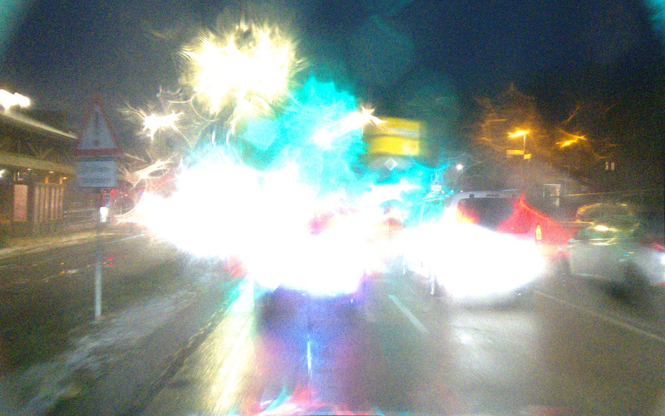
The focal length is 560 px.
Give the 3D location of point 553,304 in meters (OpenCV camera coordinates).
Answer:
(3.28, 1.45, 8.50)

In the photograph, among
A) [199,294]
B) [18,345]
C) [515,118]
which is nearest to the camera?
[18,345]

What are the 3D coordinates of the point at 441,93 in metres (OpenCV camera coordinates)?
(6.01, -6.12, 32.38)

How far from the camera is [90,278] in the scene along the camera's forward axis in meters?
11.7

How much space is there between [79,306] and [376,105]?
26.6 meters

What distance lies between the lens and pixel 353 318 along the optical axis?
7.90m

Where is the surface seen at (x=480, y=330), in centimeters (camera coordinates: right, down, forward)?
(224, 189, 883)

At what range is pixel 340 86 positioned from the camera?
106 ft

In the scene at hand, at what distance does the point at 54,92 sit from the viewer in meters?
6.26

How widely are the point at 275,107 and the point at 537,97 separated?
47605 mm

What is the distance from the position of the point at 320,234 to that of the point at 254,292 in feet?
3.96

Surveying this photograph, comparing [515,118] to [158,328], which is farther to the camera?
[515,118]

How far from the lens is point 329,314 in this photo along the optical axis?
790 centimetres

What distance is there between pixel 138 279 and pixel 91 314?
3696mm

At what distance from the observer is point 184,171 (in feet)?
21.4

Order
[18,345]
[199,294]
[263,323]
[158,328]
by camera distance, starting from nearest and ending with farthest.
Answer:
[18,345], [158,328], [263,323], [199,294]

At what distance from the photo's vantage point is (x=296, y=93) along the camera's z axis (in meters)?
74.3

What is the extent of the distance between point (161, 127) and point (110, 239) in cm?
1736

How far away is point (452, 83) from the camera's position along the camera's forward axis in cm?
3210

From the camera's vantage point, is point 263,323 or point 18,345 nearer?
point 18,345

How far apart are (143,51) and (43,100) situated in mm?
1194

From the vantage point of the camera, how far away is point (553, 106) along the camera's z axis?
3071 centimetres

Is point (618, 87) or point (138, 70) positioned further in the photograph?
point (618, 87)
